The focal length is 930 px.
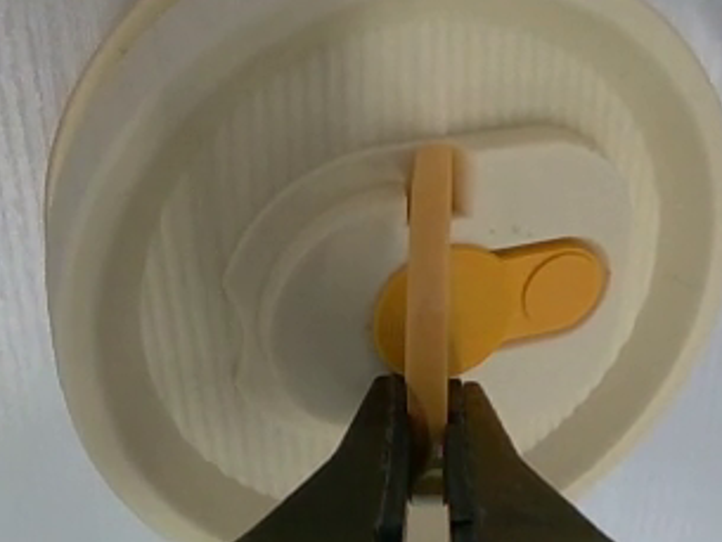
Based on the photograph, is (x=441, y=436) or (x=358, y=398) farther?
(x=358, y=398)

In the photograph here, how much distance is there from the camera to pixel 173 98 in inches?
4.87

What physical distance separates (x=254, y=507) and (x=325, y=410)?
0.074 feet

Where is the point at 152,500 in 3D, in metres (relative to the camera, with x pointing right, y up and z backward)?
(-0.032, -0.036, -0.147)

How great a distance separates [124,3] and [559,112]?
0.093m

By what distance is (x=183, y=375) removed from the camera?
146 mm

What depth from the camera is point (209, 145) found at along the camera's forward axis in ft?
0.428

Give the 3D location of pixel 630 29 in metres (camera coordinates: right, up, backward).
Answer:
(0.042, 0.037, -0.139)

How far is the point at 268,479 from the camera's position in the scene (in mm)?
158

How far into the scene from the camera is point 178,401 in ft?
0.485

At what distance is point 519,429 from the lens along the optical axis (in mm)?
169

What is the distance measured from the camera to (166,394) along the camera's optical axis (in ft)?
0.483

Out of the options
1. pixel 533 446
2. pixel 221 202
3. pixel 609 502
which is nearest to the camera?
pixel 221 202

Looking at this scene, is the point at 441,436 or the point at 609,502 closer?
the point at 441,436

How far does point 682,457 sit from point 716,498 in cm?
2.3

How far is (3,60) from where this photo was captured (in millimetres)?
189

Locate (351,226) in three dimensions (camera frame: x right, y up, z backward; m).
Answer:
(-0.001, 0.007, -0.136)

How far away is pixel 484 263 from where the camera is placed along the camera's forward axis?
144 mm

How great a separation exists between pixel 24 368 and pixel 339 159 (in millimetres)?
116

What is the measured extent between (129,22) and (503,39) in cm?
7.9

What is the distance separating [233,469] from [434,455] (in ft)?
0.189

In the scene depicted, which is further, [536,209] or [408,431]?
[536,209]

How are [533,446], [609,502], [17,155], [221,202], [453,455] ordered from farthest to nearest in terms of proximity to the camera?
[609,502]
[17,155]
[533,446]
[221,202]
[453,455]
